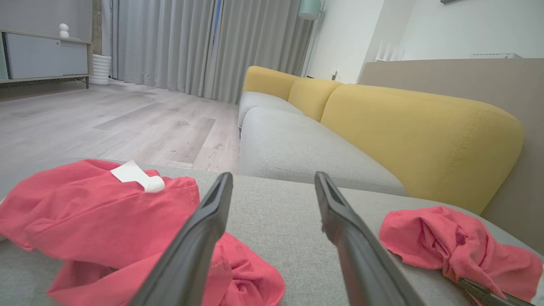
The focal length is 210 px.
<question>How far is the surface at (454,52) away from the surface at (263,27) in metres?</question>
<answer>2.67 metres</answer>
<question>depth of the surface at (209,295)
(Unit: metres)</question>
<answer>0.15 metres</answer>
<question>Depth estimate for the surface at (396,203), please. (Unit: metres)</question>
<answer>0.47 metres</answer>
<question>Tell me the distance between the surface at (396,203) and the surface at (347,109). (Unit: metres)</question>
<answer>0.97 metres</answer>
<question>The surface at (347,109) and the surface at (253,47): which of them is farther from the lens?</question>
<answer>the surface at (253,47)</answer>
